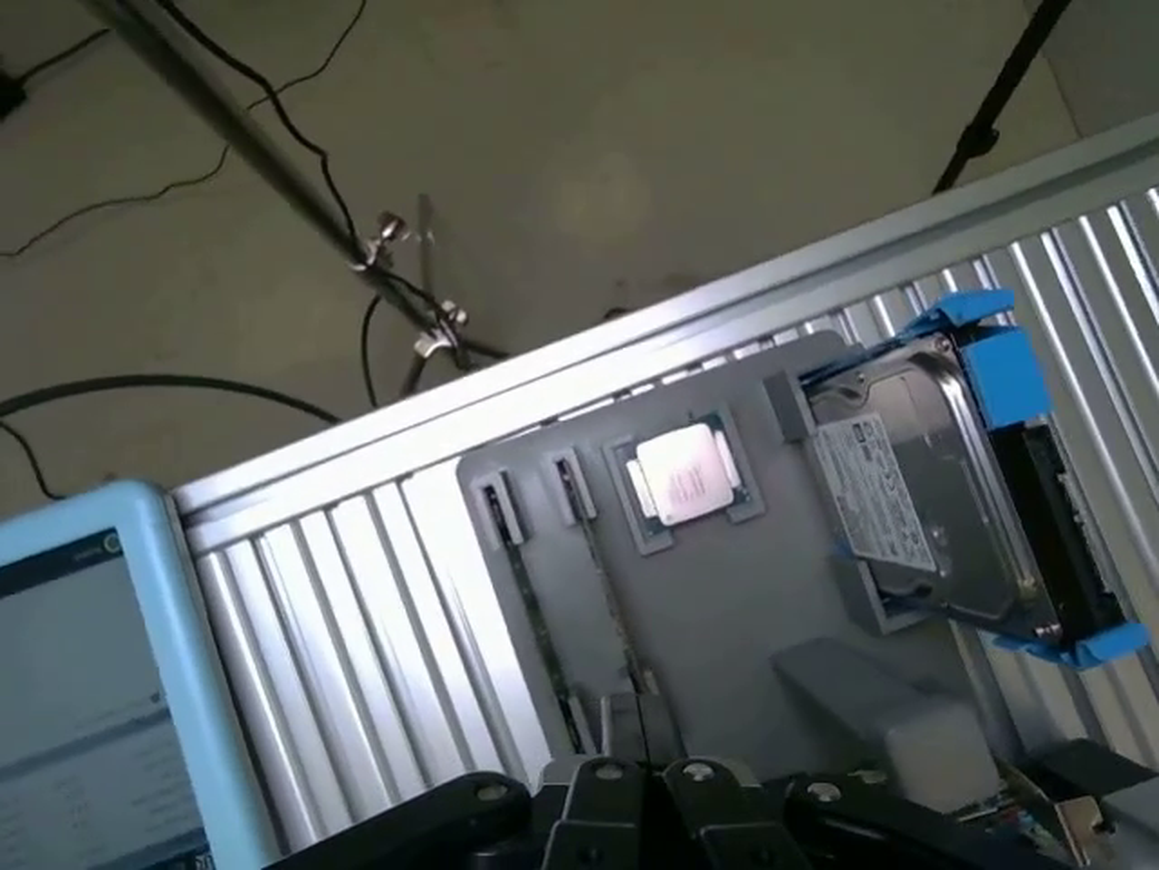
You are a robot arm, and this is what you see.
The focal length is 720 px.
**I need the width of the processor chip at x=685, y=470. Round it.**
approximately 2 in

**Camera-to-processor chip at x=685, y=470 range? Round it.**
approximately 14 in

